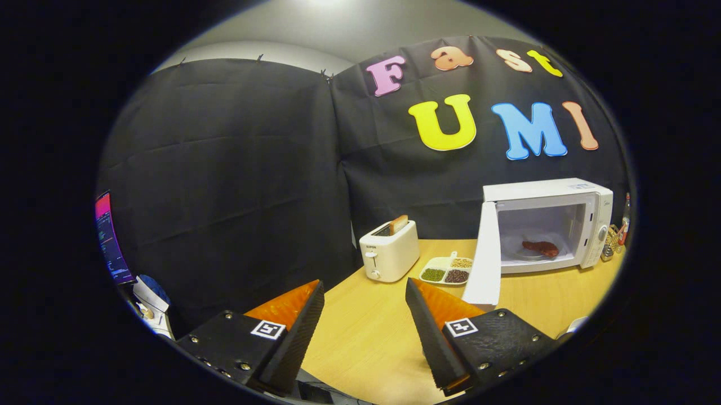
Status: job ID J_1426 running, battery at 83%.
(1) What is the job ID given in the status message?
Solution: The job ID is J_1426.
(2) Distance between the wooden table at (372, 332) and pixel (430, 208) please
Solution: 66.0 cm
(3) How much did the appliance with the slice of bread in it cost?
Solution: The photo can't tell us the price of that appliance.
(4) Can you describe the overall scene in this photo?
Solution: A two-fingered gripper reaches toward a light wooden table holding kitchen items, including a toaster, a divided plate of food and a microwave with its door open. Black cloth hangs behind the table, with large colorful letters attached to it. The view is through a wide, fisheye-like lens with dark edges.
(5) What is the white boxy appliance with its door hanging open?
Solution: It is a microwave oven.
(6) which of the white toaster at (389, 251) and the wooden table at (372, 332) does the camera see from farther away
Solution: the white toaster
